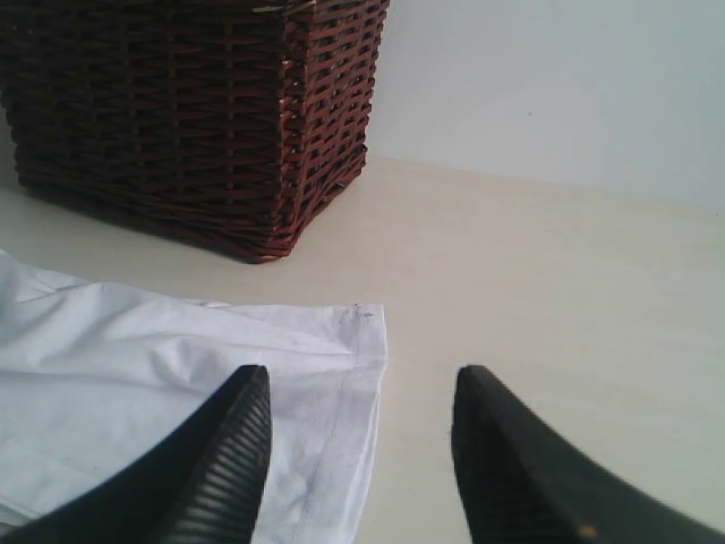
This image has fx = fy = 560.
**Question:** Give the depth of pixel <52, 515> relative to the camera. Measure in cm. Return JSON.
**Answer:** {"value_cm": 6.6}

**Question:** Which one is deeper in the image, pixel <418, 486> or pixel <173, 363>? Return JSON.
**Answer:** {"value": "pixel <173, 363>"}

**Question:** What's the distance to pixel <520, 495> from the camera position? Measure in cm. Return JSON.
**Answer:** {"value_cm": 7.9}

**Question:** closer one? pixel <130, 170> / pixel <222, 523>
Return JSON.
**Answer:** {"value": "pixel <222, 523>"}

